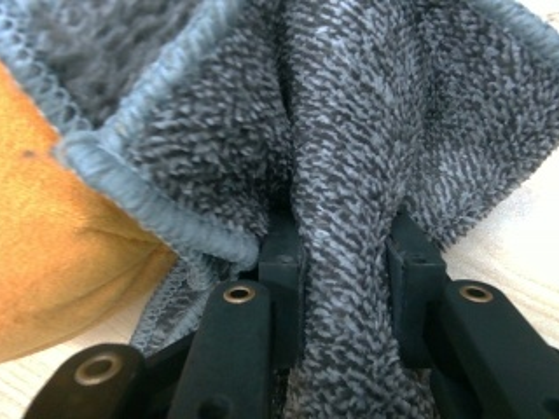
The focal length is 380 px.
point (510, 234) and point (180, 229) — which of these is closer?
point (180, 229)

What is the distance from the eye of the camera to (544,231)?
11.2 centimetres

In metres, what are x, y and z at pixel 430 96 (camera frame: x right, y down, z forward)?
(0.037, -0.027, 0.090)

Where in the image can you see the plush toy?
[9, 210]

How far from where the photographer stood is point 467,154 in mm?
88

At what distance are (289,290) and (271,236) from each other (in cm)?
1.4

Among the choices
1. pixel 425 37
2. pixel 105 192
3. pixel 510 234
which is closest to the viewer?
pixel 105 192

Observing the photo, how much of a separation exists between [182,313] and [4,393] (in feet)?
0.249

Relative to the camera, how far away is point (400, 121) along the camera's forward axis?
0.083 meters

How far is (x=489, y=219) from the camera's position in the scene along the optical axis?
11.5cm

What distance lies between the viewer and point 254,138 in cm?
7.8

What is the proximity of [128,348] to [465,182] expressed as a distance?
0.079m

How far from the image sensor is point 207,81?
0.230ft

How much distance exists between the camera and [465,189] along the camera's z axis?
0.291 feet

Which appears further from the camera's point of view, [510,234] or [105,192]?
[510,234]

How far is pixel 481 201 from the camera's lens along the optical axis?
8.8 centimetres

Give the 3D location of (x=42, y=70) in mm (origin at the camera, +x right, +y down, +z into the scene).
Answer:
(-44, -26, 74)

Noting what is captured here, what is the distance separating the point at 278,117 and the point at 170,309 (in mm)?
53
